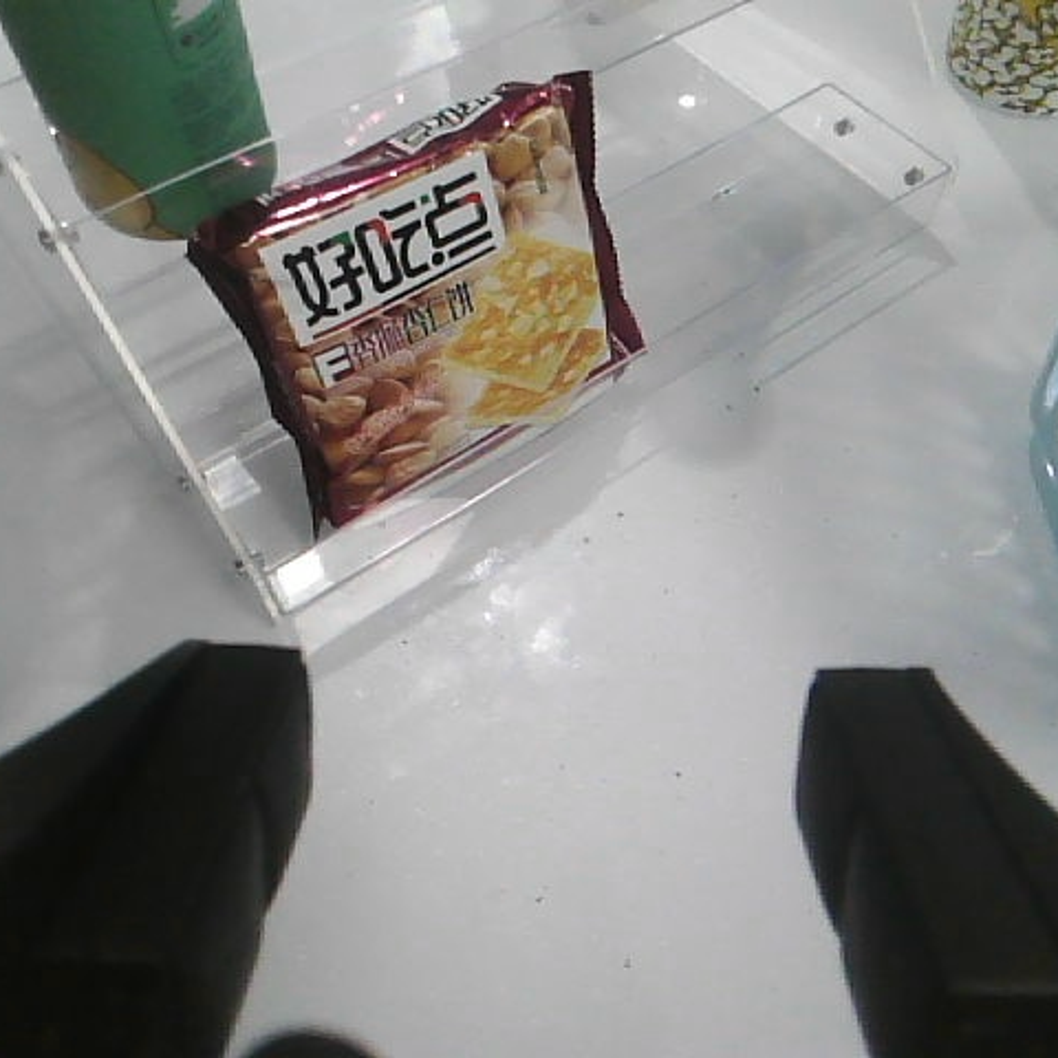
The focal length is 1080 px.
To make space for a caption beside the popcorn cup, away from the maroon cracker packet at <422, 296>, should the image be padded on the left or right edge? right
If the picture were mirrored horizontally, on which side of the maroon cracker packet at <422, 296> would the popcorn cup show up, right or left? left
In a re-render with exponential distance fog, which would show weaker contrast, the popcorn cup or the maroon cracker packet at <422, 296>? the popcorn cup
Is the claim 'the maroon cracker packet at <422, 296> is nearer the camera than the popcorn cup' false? no
